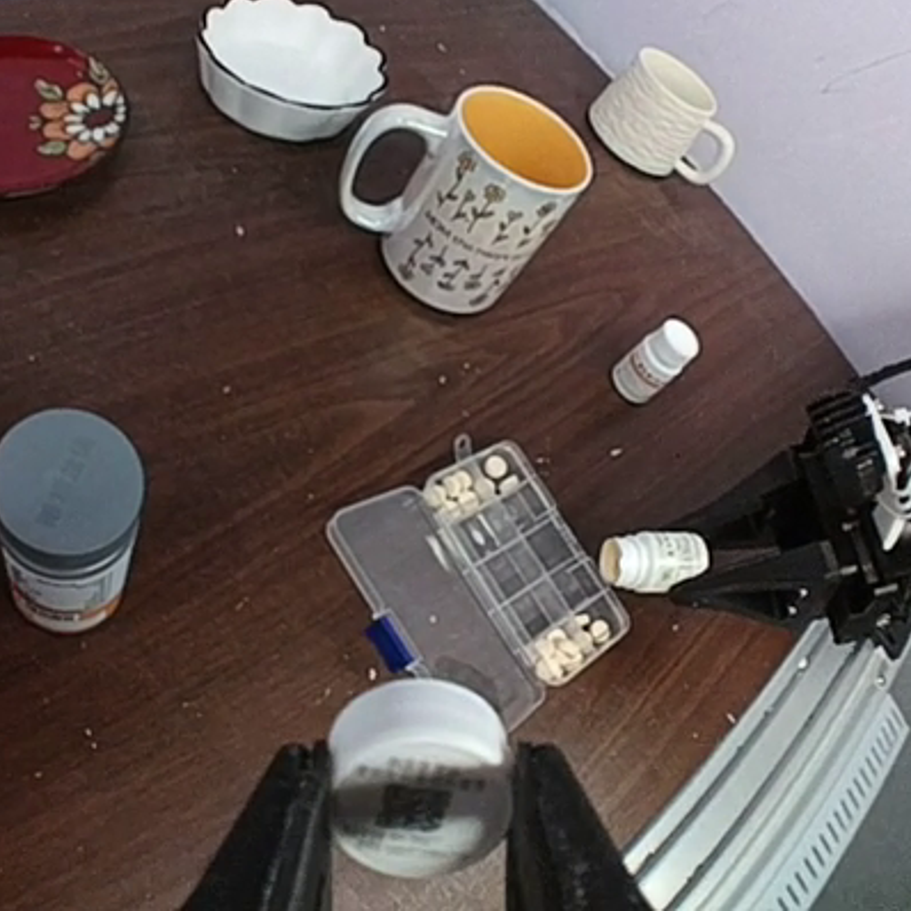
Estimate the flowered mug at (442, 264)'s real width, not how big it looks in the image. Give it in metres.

I'd estimate 0.121 m.

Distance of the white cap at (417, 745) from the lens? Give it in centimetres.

Maybe 8.4 cm.

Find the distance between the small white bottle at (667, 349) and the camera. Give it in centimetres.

Around 47.5 cm.

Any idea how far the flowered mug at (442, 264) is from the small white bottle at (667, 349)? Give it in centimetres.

Around 15.6 cm.

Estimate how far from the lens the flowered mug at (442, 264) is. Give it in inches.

Depth: 17.6 in.

